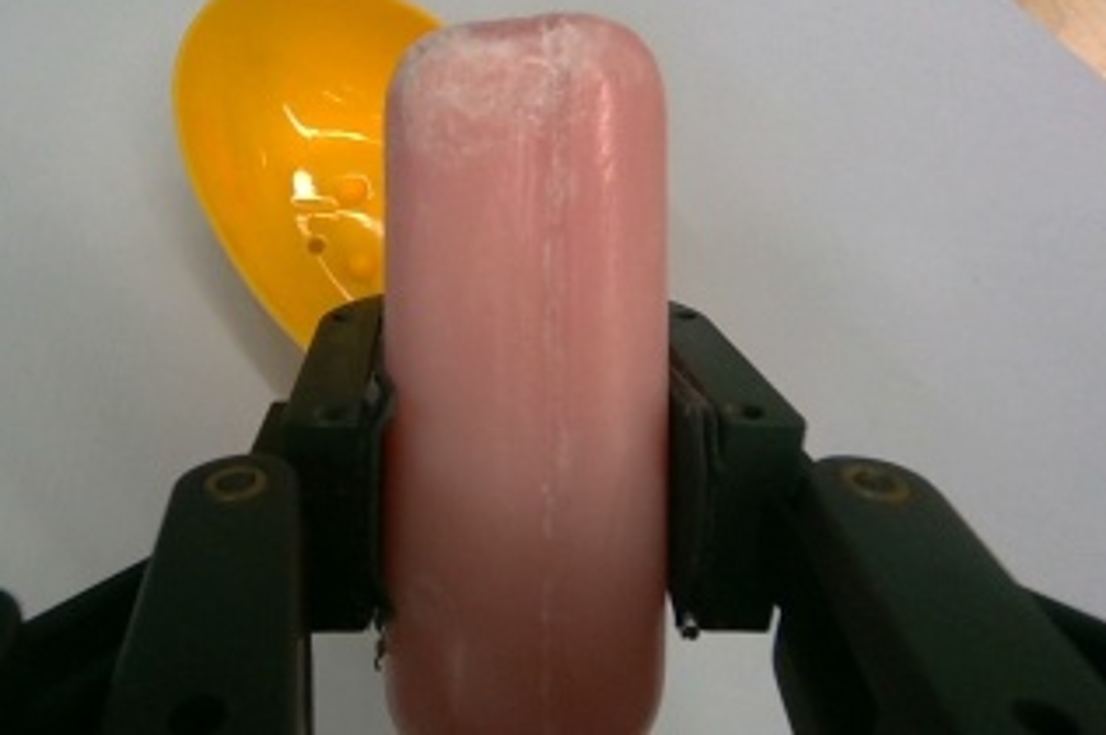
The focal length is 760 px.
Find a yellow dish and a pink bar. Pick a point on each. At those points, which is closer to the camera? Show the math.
Yellow dish: pixel (299, 40), depth ~ 18.8 cm
Pink bar: pixel (523, 327), depth ~ 7.4 cm
Depths: 7.4 < 18.8
Answer: pink bar
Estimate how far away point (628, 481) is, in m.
0.08
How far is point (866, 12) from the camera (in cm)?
23.9
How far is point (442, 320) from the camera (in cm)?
7.6
